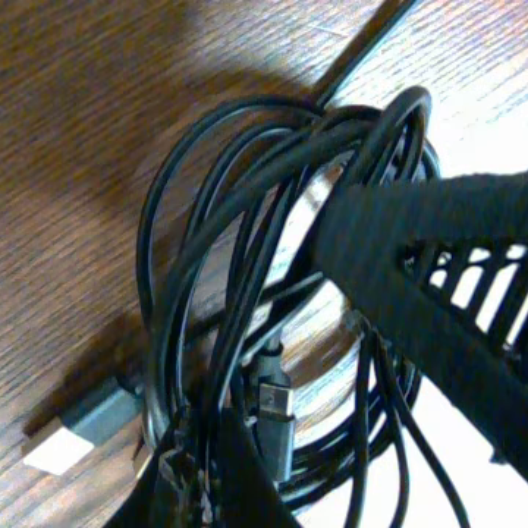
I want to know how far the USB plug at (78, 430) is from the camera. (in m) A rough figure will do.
About 0.11 m.
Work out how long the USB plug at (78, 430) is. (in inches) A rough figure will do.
About 1 in.
